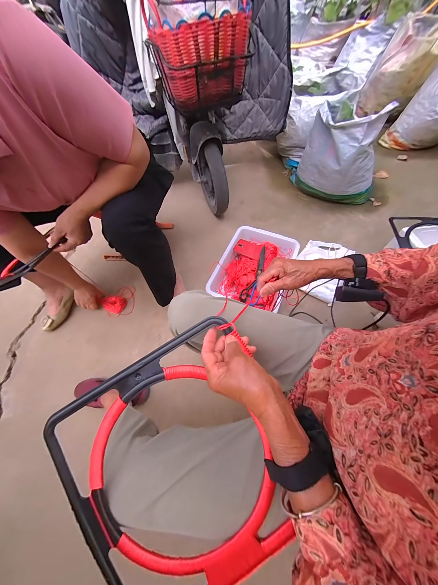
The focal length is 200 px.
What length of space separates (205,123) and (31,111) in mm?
729

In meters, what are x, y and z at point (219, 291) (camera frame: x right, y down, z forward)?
(0.003, -0.006, 0.900)

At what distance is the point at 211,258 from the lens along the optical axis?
1044 millimetres

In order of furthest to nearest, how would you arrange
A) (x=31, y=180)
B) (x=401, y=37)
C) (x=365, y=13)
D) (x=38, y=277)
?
(x=365, y=13), (x=401, y=37), (x=38, y=277), (x=31, y=180)

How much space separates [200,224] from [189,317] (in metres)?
0.89

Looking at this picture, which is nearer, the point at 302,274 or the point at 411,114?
the point at 302,274

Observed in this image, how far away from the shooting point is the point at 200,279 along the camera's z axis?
1015 mm

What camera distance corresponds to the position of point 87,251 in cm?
101.2

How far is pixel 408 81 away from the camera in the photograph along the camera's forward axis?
1285 mm

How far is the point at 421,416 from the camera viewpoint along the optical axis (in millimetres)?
167

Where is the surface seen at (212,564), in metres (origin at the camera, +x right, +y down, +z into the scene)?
(-0.009, 0.373, 0.272)

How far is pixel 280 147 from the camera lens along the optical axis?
1297mm

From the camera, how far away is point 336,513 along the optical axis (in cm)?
19.3

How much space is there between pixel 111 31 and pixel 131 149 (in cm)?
89.8

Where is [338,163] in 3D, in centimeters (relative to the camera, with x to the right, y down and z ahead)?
(57.9, -62.0, 93.4)

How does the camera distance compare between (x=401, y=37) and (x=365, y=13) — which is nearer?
(x=401, y=37)

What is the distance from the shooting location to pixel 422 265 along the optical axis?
0.32 m

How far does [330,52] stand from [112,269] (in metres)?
2.53

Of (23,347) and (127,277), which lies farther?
(127,277)

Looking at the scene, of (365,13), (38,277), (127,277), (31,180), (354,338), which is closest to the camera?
(354,338)

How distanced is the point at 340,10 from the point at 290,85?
4.630 ft

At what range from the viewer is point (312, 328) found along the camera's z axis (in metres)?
0.40

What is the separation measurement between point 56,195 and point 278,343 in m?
0.61
